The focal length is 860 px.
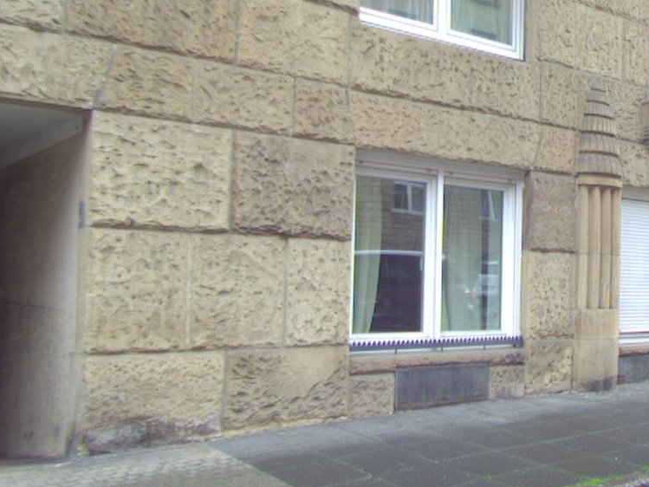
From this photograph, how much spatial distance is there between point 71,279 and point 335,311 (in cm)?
197

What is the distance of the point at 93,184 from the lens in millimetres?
6290

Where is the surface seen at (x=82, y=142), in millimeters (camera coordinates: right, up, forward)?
(-1644, 680, 6498)

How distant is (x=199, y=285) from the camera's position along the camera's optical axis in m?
6.61

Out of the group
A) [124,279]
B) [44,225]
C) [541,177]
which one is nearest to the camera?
[124,279]

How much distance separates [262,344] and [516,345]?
2.68 meters

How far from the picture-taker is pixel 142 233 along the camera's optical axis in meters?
6.43

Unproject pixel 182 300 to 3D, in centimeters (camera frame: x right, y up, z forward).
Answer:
(-99, -40, 657)

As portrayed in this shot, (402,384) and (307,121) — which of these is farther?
(402,384)

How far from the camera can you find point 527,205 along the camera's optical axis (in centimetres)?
832

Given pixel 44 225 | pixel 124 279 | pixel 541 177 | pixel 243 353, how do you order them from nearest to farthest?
pixel 124 279, pixel 243 353, pixel 44 225, pixel 541 177

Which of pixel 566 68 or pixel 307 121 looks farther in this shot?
pixel 566 68

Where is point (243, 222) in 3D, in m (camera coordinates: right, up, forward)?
(-0.58, 0.16, 6.79)

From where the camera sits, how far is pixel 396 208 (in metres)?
11.9

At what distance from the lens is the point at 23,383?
7699 millimetres

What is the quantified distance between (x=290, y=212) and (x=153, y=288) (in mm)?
1196

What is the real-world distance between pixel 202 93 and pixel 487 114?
2740 millimetres

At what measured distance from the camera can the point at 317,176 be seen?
23.3ft

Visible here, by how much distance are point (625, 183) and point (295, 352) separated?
442cm

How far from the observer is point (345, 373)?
7.22 m

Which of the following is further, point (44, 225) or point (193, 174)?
point (44, 225)

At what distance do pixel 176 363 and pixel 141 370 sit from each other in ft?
0.82

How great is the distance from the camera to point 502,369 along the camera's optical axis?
8.04 metres
